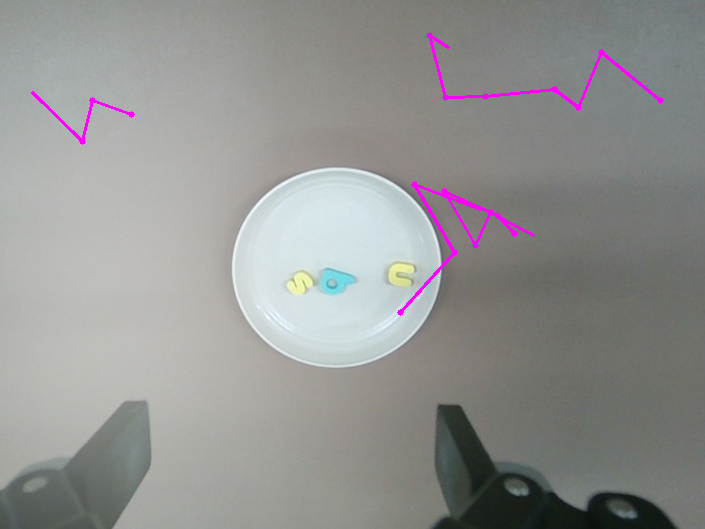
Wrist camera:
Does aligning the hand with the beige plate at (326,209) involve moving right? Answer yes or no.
Yes

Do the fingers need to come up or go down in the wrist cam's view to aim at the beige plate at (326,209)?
up

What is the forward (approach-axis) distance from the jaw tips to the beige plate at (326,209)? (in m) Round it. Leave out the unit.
0.31

